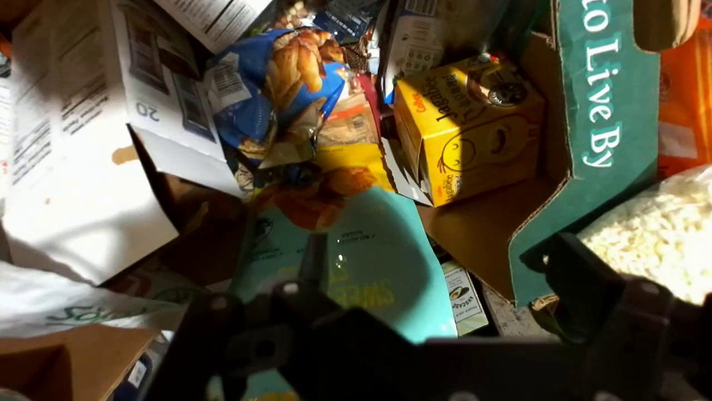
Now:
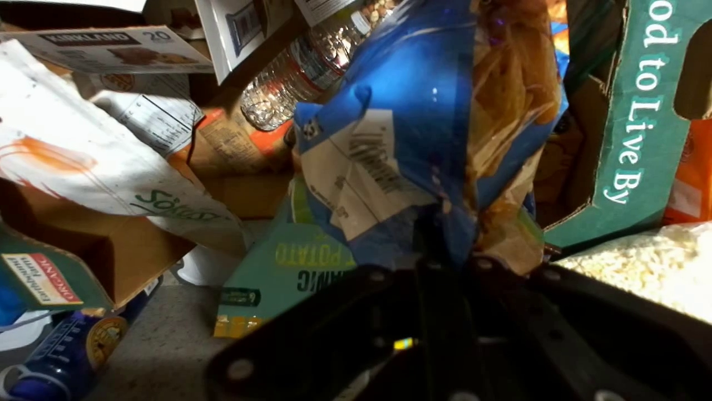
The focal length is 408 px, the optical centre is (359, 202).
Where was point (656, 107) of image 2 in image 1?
[615, 47]
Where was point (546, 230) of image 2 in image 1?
[530, 220]
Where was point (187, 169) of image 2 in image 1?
hidden
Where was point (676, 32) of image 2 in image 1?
out of view
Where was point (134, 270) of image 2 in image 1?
[94, 379]
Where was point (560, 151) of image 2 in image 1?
[523, 122]
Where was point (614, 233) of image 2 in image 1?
[608, 202]
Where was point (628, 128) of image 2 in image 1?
[590, 80]
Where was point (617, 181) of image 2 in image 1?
[595, 144]
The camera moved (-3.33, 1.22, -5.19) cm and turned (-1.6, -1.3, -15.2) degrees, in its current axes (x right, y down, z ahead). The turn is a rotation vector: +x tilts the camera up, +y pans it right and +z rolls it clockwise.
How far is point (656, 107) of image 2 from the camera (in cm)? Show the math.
Same point in image 1: (615, 47)
Lens distortion: small
Corrected for the turn = (615, 47) rotated by (1.6, 1.3, 15.2) degrees = (665, 107)
Parallax in x = 665 − 656 = 9 px, too small to triangulate
Estimated depth ≈ 26.3 cm
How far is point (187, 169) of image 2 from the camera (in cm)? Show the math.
Same point in image 1: hidden, so can't triangulate
Estimated depth ≈ 58.6 cm
